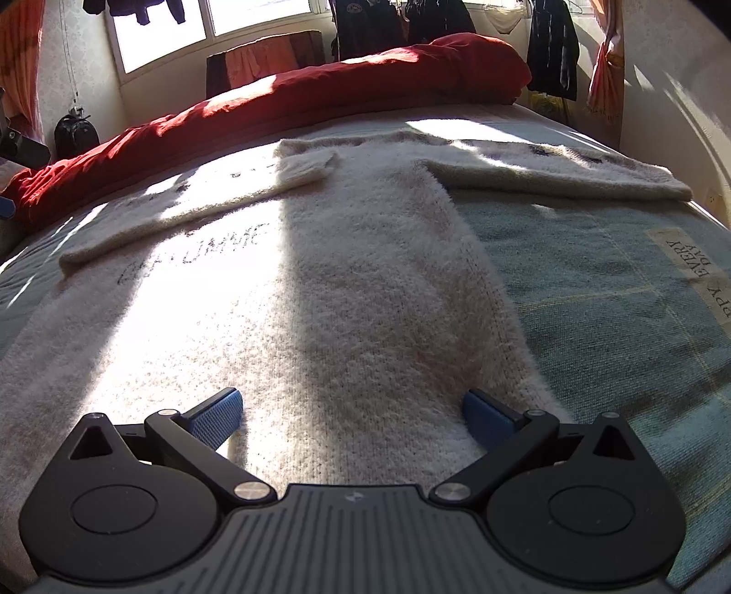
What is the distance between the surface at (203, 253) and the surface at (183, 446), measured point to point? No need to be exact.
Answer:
Around 0.22 m.
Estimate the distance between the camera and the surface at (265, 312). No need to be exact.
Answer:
Around 0.19 m.
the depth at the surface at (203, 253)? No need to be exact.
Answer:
Around 0.26 m.
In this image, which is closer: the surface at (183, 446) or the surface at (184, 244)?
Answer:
The surface at (183, 446).
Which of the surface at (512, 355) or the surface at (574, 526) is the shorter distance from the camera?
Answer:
The surface at (574, 526).
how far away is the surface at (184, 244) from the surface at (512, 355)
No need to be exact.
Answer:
Around 0.27 m.
